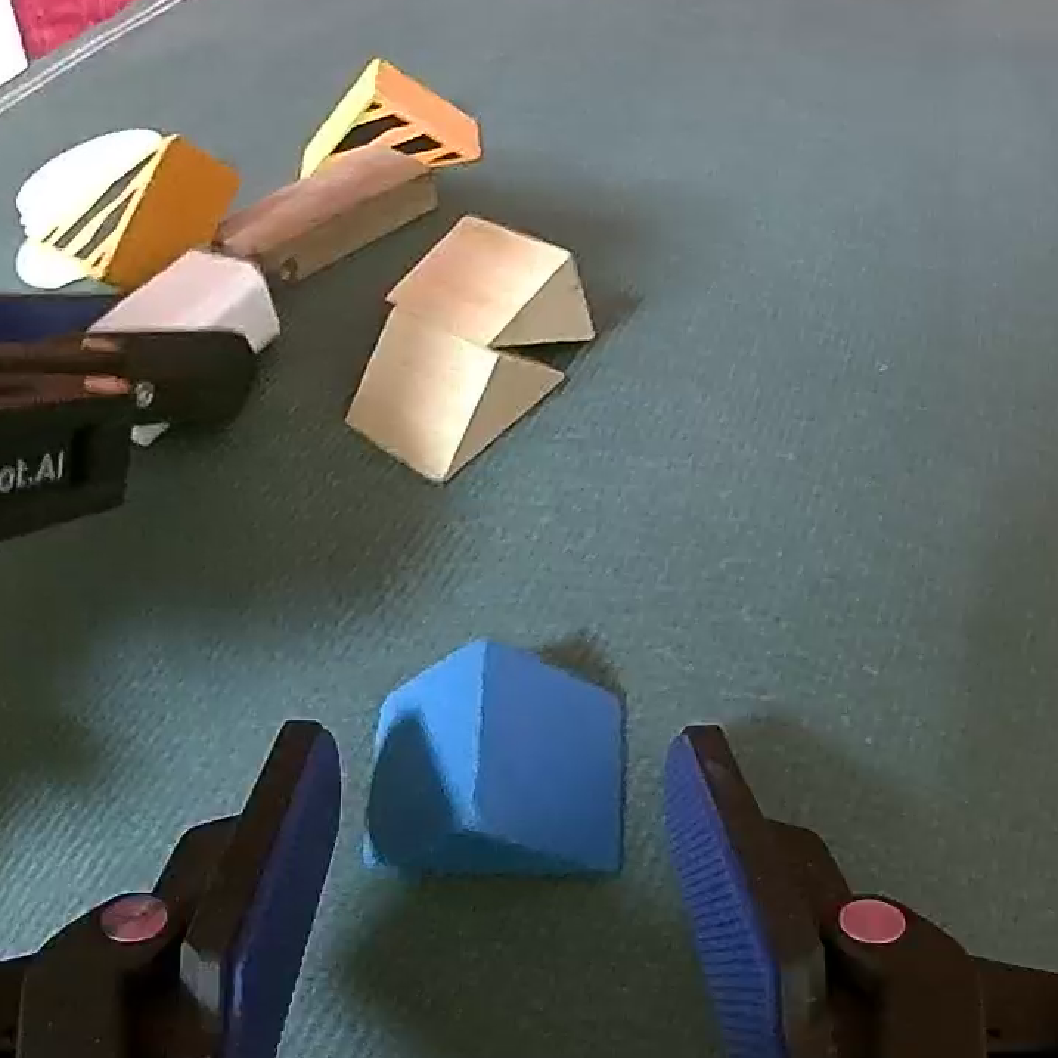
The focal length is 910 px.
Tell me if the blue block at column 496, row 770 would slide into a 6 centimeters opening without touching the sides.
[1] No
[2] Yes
2
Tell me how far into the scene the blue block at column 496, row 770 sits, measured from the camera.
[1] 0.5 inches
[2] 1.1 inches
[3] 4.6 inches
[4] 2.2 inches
3
